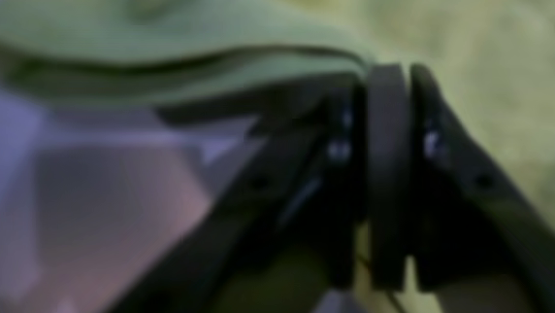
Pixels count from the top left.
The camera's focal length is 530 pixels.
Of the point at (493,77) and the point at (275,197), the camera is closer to the point at (275,197).
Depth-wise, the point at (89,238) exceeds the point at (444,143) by eight centimetres.
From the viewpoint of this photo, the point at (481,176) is eight centimetres away.
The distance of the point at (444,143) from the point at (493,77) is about eight centimetres.
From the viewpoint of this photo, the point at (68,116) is sixteen centimetres away.
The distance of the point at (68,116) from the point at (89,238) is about four centimetres.
